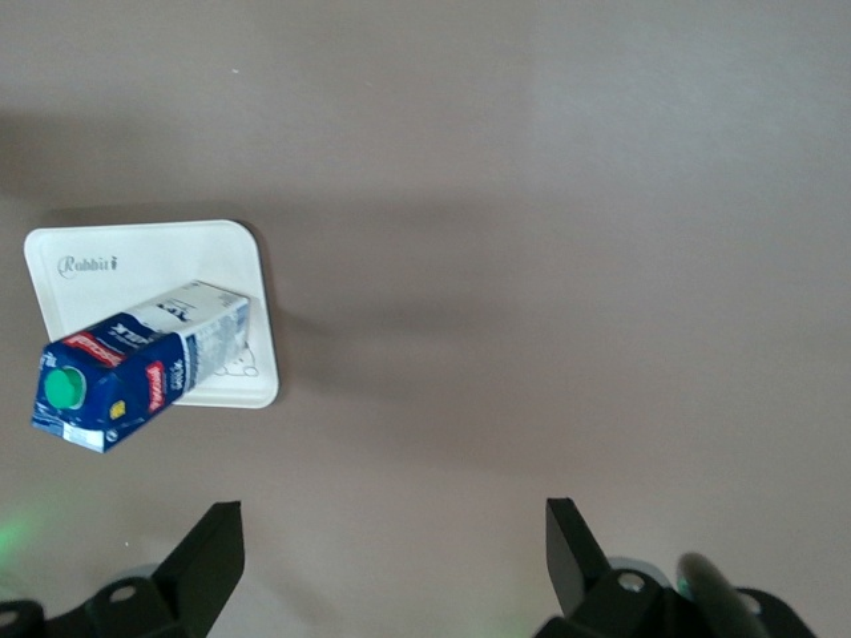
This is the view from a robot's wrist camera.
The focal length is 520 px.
Question: Forward gap along the tool axis between gripper tips and the green cap? (in meters) No need to be exact.
Answer: 0.23 m

Question: Identify whether the green cap is left or right of the gripper in the image.
Answer: left

